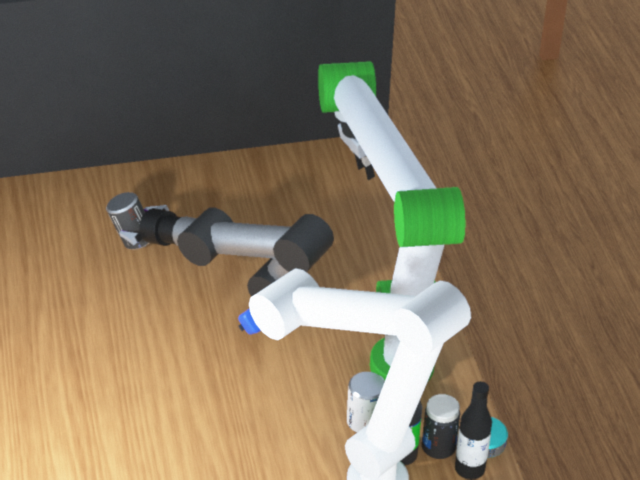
Query: Estimate the distance between the camera and the can at <363, 398>. (in m) Digits only.
Result: 3.00
Query: I'd like the distance from the camera to the bottle at <474, 435>. (in m) Digits only.
Result: 2.91
Query: How far is the bottle at <474, 435> from the spot at <579, 442> (m)? Digits only.
Result: 1.43
Query: Please report the distance between the lens and the spot at <450, 414>. (in m) Digits only.
Result: 2.96
